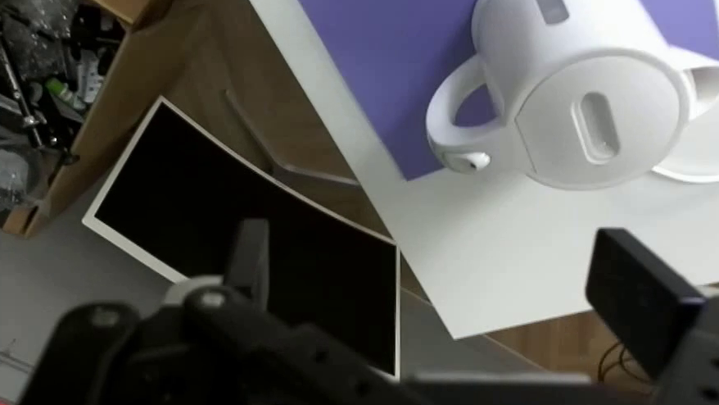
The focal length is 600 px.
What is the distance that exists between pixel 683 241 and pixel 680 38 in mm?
266

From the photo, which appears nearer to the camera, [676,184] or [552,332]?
[676,184]

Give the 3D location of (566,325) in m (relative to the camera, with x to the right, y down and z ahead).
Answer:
(0.644, 0.384, 1.951)

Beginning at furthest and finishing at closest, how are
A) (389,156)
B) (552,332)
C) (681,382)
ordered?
1. (552,332)
2. (389,156)
3. (681,382)

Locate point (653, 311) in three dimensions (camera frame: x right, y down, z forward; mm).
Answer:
(63, 23, 136)

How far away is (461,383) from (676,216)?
2.281ft

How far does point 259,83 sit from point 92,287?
602mm

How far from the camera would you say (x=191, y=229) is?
119.8 cm

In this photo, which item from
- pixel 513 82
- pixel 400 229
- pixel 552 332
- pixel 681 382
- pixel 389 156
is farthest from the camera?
pixel 552 332

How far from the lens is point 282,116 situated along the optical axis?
58.60 inches

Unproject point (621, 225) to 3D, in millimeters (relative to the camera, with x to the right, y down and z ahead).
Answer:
(301, 26, 719)

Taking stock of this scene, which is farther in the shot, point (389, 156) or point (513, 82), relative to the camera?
point (389, 156)

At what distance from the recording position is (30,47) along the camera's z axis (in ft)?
3.214

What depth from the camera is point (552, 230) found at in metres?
0.732

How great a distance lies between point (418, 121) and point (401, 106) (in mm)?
26

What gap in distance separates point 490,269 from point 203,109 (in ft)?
3.110

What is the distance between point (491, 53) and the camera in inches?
18.97

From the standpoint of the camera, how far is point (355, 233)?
5.132ft

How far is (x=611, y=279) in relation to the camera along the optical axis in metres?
0.154

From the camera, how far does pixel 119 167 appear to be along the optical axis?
114.3cm

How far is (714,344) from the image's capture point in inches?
3.97

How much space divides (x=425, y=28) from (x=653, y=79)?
0.756 ft

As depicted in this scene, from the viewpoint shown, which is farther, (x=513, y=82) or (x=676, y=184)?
(x=676, y=184)
